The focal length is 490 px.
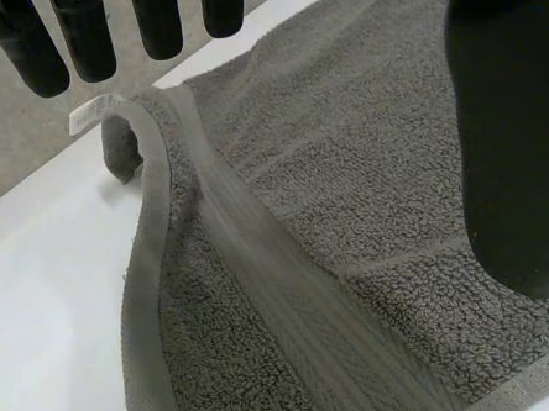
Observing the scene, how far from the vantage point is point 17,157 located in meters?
0.59

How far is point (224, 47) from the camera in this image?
0.61 meters

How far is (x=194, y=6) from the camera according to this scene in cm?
63.3

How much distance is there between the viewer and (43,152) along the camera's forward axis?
606 millimetres

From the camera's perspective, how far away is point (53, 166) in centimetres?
58.6

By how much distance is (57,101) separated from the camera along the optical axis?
0.59 metres

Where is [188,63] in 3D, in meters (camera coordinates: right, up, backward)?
(-0.114, 0.188, -0.632)

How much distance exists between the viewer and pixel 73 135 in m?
0.61

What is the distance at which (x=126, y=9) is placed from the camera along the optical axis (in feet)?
1.95

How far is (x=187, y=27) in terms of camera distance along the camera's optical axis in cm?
63.8
